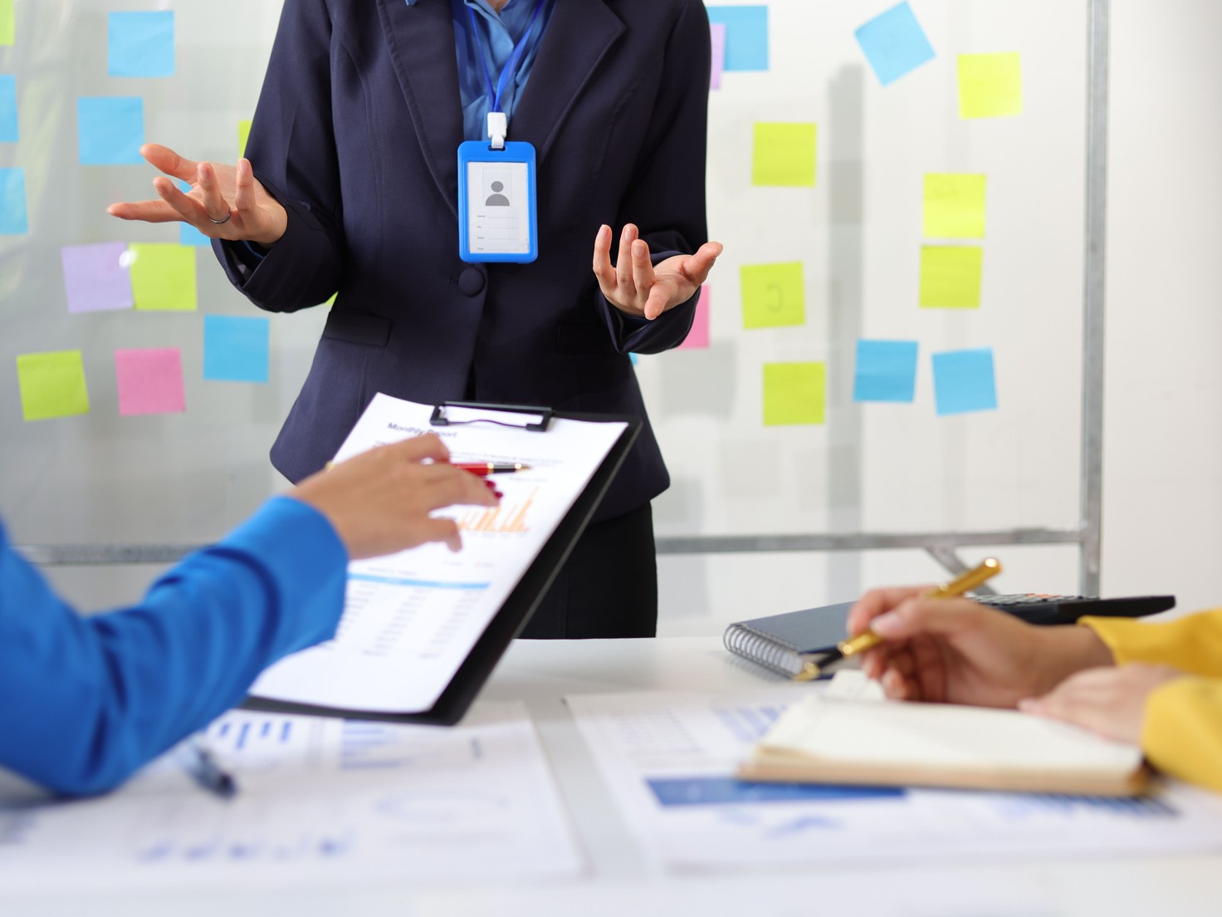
How much distance separates the camera from the open notebook at pixel column 936, row 747?

The open notebook at pixel column 936, row 747 sits 3.7 ft from the camera.

Depth to the clipboard at pixel column 517, row 596, please.

The camera depth at the clipboard at pixel column 517, row 596 is 4.3 ft.

Figure out whether the blazer sleeve at pixel column 670, row 178 or the graph printout at pixel column 437, row 581 is nearer the camera.

Of the graph printout at pixel column 437, row 581 and the blazer sleeve at pixel column 670, row 178, the lower depth value goes to the graph printout.

Measure the open notebook at pixel column 936, row 747 for me, longest side.

Along its longest axis, the open notebook at pixel column 936, row 747 measures 0.7 ft.

